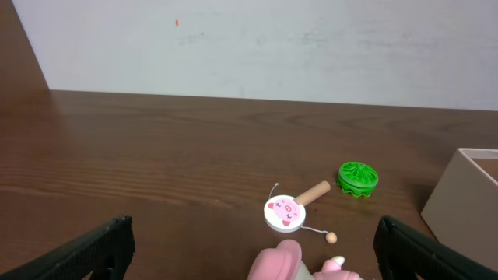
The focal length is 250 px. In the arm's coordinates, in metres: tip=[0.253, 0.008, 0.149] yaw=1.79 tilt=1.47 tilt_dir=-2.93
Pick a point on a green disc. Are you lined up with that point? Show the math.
Green disc: at (358, 178)
Spot straight below the gripper: below the picture
Offset right in the picture ≈ 0.150 m
Offset up in the picture ≈ 0.200 m
Picture right, in the arm's axes = (cos(yaw), sin(yaw)) = (cos(1.79), sin(1.79)) = (-0.217, 0.976)
Picture up, in the arm's axes = (-sin(yaw), cos(yaw)) = (-0.976, -0.217)
Move = offset right × picture right + offset up × picture up = 0.150 × (-0.217, 0.976) + 0.200 × (-0.976, -0.217) = (-0.228, 0.103) m
New position = tip + move = (0.253, 0.008) + (-0.228, 0.103) = (0.025, 0.111) m
Distance to move = √((-0.228)² + 0.103²) = 0.250 m
Lined up (within 0.02 m)? 0.250 ≥ 0.02, so no
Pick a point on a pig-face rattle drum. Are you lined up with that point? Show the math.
Pig-face rattle drum: at (284, 214)
Spot straight below the gripper: below the picture
Offset right in the picture ≈ 0.046 m
Offset up in the picture ≈ 0.147 m
Picture right, in the arm's axes = (cos(yaw), sin(yaw)) = (cos(1.79), sin(1.79)) = (-0.217, 0.976)
Picture up, in the arm's axes = (-sin(yaw), cos(yaw)) = (-0.976, -0.217)
Move = offset right × picture right + offset up × picture up = 0.046 × (-0.217, 0.976) + 0.147 × (-0.976, -0.217) = (-0.153, 0.013) m
New position = tip + move = (0.253, 0.008) + (-0.153, 0.013) = (0.100, 0.021) m
Distance to move = √((-0.153)² + 0.013²) = 0.154 m
Lined up (within 0.02 m)? 0.154 ≥ 0.02, so no
